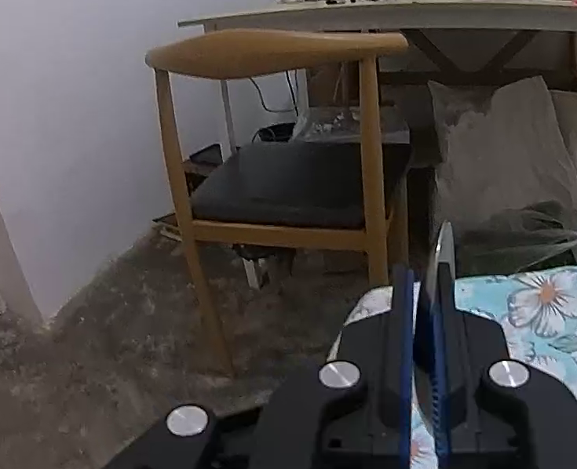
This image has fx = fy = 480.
How much distance separates the camera from point (487, 249)?
(A) 1.11 meters (B) 2.02 meters
Answer:
A
depth from camera for point (458, 35)
(A) 5.66 meters (B) 1.64 meters (C) 0.88 meters (D) 3.05 meters
Answer:
B
Estimate how far from the lens point (86, 140) is.
(A) 2.04 meters (B) 1.40 meters
Answer:
B
